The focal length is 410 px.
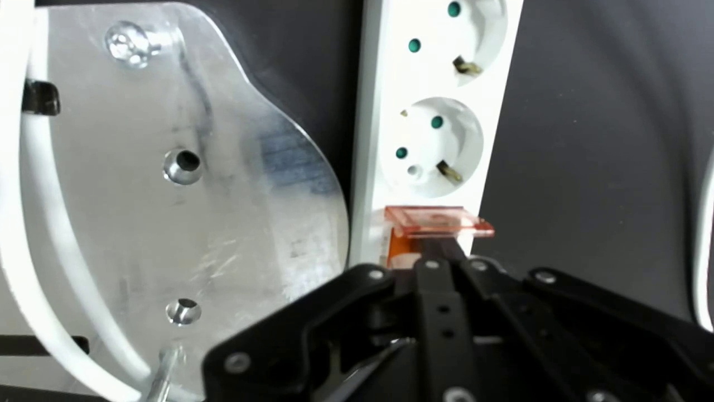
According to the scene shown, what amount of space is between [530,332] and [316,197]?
0.111m

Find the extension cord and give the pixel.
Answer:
(432, 90)

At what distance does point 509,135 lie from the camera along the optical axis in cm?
20.1

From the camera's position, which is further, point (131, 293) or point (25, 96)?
point (131, 293)

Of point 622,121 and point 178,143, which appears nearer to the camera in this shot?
point 178,143

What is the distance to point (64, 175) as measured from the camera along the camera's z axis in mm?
161

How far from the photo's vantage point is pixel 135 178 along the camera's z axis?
16.5 centimetres

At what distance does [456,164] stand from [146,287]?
0.148m

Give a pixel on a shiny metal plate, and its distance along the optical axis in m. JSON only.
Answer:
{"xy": [239, 213], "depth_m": 0.178}

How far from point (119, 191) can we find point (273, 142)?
0.215 ft

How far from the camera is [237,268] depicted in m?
0.189

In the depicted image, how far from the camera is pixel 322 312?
102 mm

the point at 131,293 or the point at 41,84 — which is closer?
the point at 41,84

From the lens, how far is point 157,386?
203 millimetres

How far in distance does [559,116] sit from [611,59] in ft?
0.111

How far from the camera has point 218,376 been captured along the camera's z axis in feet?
0.265

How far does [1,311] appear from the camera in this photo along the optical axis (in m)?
0.177

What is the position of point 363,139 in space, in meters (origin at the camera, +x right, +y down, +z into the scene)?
(0.002, -0.026, 0.169)

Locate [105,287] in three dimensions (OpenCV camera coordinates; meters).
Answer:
(-0.114, 0.038, 0.185)
